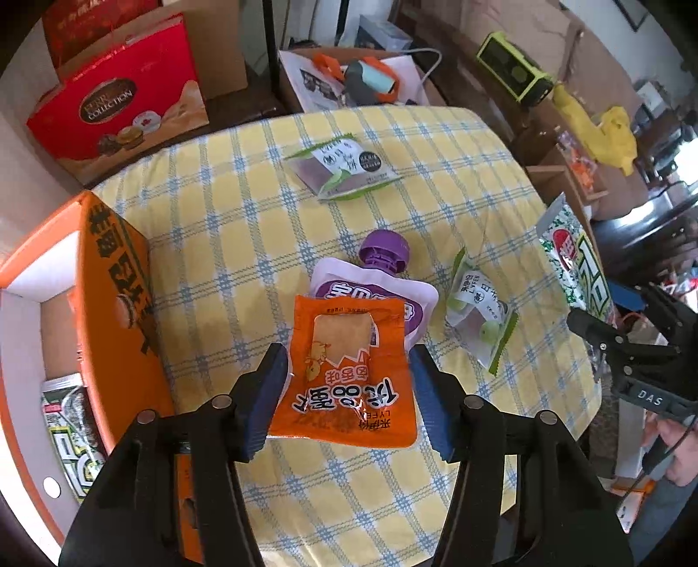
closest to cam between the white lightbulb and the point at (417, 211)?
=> not in frame
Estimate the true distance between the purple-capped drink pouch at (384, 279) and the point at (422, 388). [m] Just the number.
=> 0.076
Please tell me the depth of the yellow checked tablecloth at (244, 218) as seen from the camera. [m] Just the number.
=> 0.177
